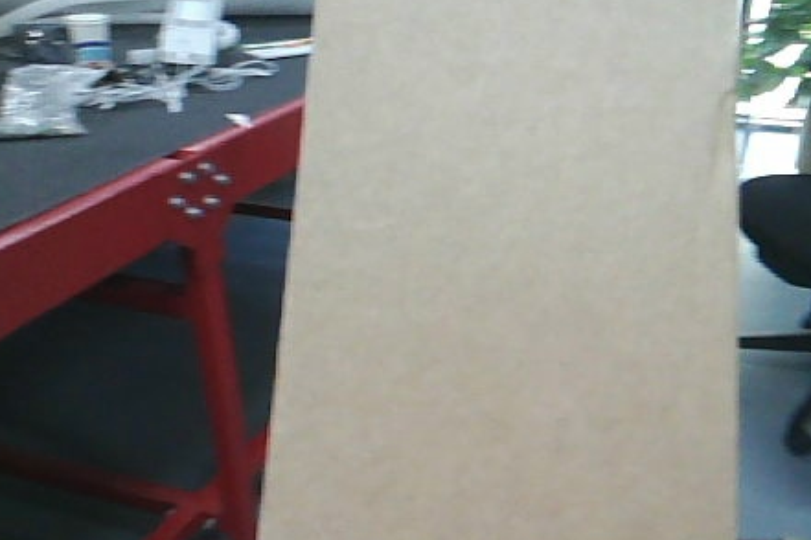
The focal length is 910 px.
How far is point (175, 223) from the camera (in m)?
1.242
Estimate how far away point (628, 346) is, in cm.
9.2
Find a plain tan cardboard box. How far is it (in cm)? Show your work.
Position in the image: (508, 406)
Edges: (275, 383), (735, 388)
Size in the image = √((735 - 275)² + (388 - 383)²) = 460 px
Real size ≈ 4.7 cm
Depth = focal length · real size / size in the image = 910 · 4.7 / 460 = 9.3 cm
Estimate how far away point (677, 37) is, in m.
0.099
